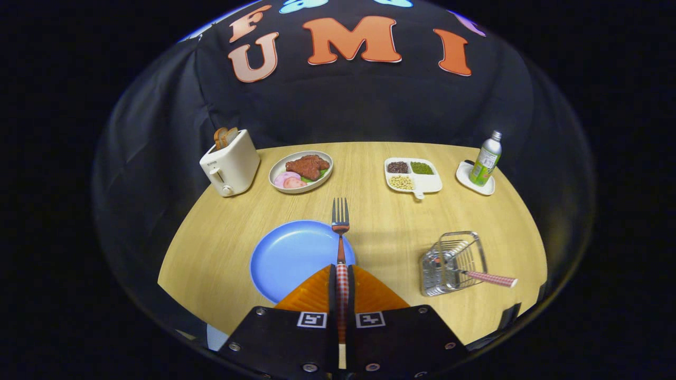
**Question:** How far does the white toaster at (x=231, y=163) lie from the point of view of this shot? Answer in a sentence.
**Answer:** The camera is separated from the white toaster at (x=231, y=163) by 40.3 cm.

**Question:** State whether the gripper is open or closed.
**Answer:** Closed on a fork

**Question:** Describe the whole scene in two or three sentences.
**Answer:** A gripper with orange fingers holds a fork with a checkered handle over a light wooden table, next to a blue plate. Around the table are a white toaster with bread, a dish of food, a white divided dish, a bottle on a small white tray and a wire basket with a utensil in it. Behind the table is a dark curtain with large colorful letters on it.

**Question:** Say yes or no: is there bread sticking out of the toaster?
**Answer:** Yes

